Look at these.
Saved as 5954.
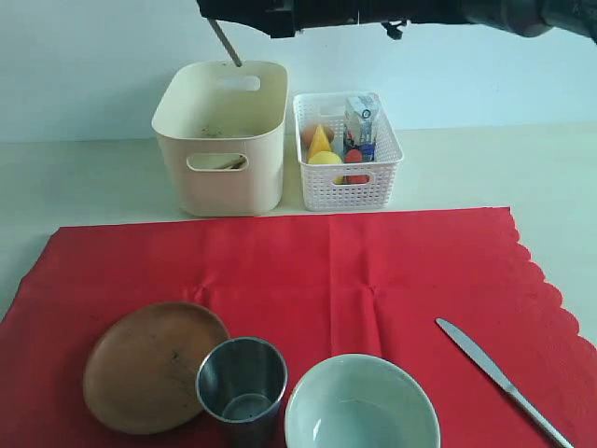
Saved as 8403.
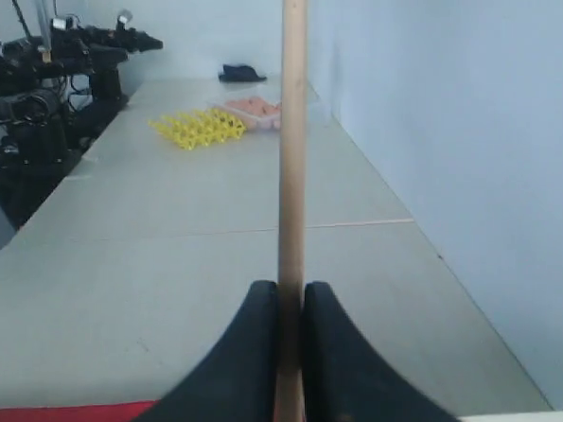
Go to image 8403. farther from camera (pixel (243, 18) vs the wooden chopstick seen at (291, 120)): pixel (243, 18)
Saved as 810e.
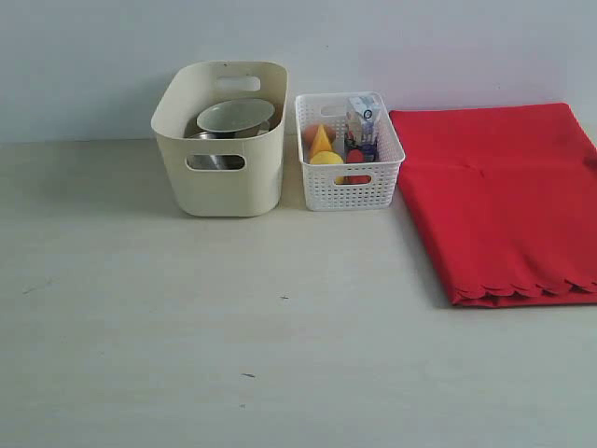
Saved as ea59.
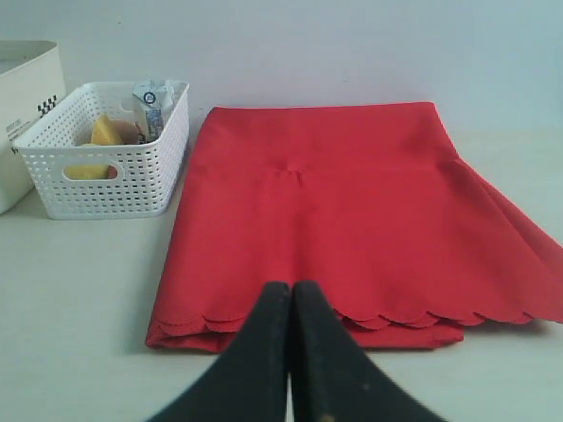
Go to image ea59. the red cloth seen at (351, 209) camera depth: 498 millimeters
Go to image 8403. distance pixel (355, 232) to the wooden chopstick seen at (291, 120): 713 millimeters
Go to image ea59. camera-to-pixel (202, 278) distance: 404 millimeters
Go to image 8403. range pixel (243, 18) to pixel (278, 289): 2099 millimeters
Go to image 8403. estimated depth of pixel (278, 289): 111 millimeters
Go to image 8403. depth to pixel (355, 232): 812 millimeters
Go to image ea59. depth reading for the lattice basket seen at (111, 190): 488 millimeters
